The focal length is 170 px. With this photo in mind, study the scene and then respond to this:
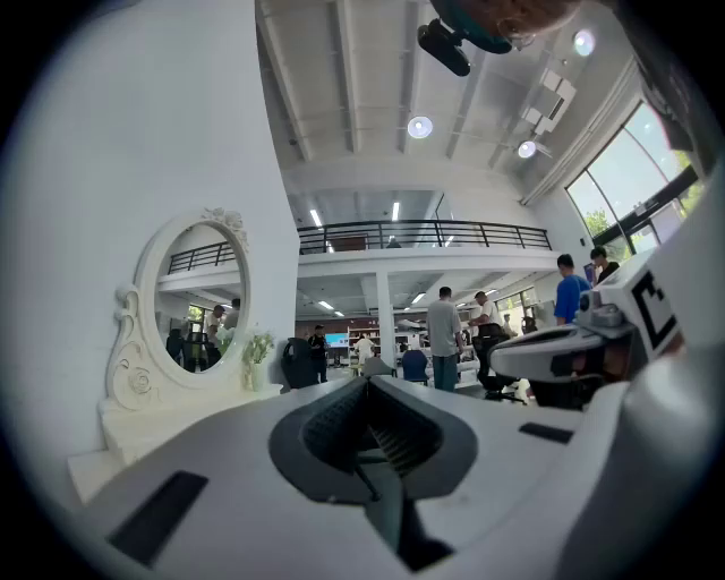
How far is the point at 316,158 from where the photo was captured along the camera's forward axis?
3985 millimetres

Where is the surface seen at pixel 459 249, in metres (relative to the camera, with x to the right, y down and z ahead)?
(2.087, -0.881, 3.420)

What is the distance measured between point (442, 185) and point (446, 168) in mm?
618

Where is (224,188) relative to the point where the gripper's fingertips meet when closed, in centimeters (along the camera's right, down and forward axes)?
(-60.5, -48.7, 43.5)

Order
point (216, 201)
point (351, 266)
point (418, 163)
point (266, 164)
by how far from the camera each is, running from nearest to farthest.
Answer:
point (216, 201)
point (266, 164)
point (351, 266)
point (418, 163)

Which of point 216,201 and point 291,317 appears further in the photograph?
point 291,317

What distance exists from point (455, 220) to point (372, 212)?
250.6 centimetres

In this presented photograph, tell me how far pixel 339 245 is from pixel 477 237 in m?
3.364

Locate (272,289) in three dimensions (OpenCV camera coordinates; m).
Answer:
(-0.591, -0.002, 1.020)

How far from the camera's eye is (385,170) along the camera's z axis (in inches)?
158.85

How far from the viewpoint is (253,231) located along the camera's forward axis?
0.796m

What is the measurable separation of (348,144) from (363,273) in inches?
141.86

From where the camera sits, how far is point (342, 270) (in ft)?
11.042

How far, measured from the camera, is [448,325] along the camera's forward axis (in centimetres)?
245.6

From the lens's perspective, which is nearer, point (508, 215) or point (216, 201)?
point (216, 201)

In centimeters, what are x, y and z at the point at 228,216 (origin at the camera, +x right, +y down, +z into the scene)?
(-58.3, -31.3, 58.4)

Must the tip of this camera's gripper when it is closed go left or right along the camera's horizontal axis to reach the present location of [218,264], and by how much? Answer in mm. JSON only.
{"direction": "left", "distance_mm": 636}

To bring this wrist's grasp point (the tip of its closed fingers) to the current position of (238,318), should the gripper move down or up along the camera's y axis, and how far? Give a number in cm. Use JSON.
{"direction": "down", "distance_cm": 8.8}

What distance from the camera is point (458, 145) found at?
334.5cm

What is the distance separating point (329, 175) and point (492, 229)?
4.575m

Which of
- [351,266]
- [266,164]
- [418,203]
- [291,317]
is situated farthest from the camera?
[418,203]

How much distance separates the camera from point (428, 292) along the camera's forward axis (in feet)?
15.744

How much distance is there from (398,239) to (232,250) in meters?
3.579

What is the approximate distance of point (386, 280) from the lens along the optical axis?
327.8cm

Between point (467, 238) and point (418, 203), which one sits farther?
point (418, 203)

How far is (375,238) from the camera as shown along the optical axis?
3.771 m

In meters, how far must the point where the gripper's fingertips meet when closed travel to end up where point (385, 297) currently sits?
3.098
